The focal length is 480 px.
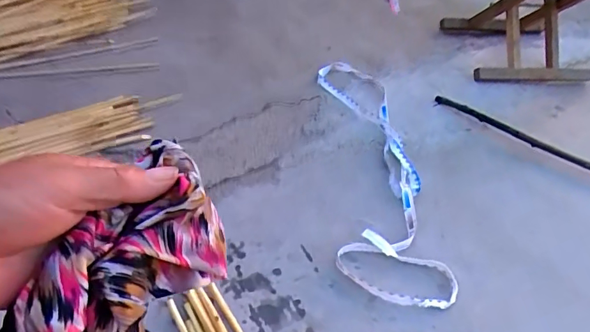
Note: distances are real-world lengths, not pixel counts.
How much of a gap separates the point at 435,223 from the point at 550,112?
43.7 cm

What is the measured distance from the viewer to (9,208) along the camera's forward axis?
211mm

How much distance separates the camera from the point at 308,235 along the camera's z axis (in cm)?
78.1

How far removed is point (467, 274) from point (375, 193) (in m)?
0.20

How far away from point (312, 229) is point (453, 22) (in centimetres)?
69.2

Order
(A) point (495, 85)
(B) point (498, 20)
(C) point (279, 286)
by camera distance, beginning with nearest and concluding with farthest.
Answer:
(C) point (279, 286), (A) point (495, 85), (B) point (498, 20)

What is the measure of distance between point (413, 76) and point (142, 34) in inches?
25.11

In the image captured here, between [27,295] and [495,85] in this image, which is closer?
[27,295]

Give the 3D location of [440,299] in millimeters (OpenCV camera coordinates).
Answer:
(214, 196, 704)

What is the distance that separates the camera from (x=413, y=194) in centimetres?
84.0

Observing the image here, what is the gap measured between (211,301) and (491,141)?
61.9 cm

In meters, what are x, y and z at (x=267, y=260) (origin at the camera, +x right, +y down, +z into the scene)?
(-0.043, 0.147, 0.751)

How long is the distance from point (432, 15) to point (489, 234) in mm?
602

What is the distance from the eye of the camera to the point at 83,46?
3.636ft

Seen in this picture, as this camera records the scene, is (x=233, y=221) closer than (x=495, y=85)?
Yes

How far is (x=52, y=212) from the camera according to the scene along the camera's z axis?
0.721 ft

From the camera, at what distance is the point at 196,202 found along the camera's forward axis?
0.25m

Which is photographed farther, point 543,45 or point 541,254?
point 543,45

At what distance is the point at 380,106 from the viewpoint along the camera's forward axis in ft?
3.25

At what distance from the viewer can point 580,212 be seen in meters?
0.82

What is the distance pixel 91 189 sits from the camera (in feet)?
0.75

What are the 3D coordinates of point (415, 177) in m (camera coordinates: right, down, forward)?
(0.217, 0.021, 0.865)

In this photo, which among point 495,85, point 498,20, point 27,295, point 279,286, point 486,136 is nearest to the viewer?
point 27,295
